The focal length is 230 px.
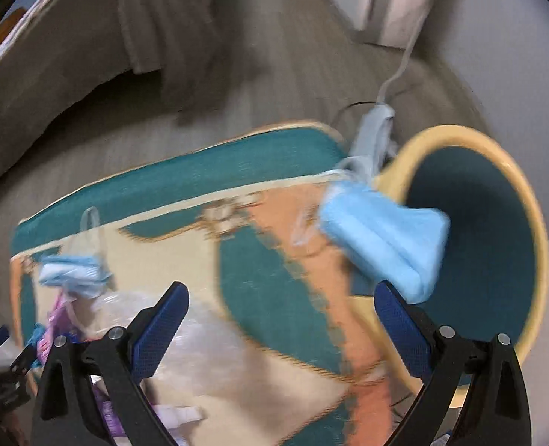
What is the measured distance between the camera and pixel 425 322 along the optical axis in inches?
2.66

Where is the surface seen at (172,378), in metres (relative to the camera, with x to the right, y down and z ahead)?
(-0.087, 0.131, 0.149)

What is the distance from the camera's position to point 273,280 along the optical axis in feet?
0.53

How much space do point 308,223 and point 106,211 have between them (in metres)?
0.19

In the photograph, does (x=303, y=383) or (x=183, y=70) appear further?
(x=183, y=70)

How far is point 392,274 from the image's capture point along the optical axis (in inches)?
3.96

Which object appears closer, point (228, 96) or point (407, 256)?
point (407, 256)

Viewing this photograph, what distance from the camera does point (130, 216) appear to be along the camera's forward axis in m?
0.18

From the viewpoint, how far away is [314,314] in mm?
151

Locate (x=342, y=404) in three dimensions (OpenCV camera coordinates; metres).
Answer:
(0.050, 0.136, 0.128)

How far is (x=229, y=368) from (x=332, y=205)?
0.14 metres

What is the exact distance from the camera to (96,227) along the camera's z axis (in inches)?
7.08

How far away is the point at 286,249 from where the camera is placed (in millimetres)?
166

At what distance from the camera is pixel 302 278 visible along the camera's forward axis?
159 mm

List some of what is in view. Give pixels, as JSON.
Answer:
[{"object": "bin", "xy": [525, 200]}]

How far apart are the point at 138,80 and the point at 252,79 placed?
42.2cm

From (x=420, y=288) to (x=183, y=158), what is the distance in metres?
0.20

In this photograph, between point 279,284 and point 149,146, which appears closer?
point 279,284
